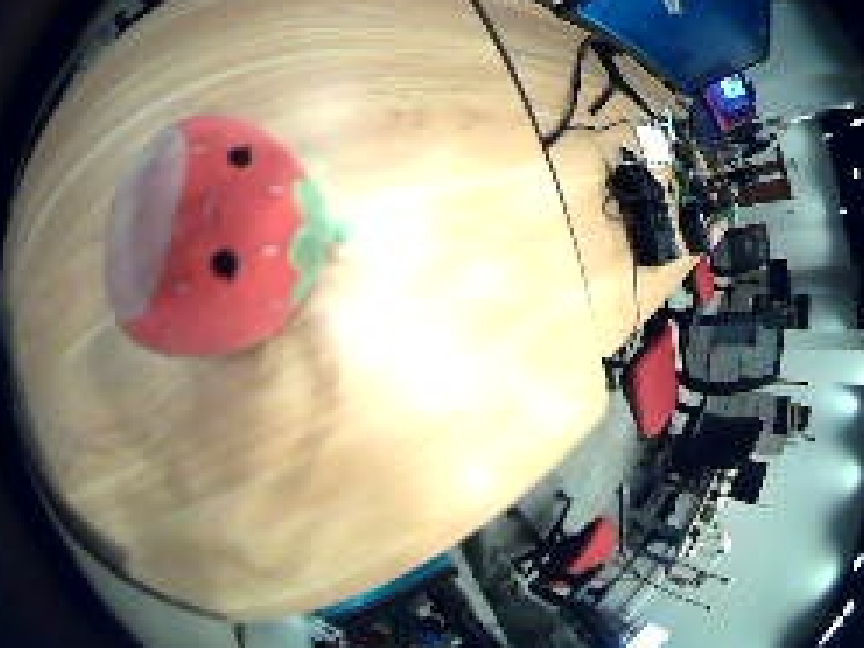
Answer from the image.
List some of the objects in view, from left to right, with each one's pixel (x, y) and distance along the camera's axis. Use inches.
1. black cable: [561, 124]; 13.7 in
2. red chair: [652, 376]; 36.9 in
3. red chair: [704, 285]; 58.3 in

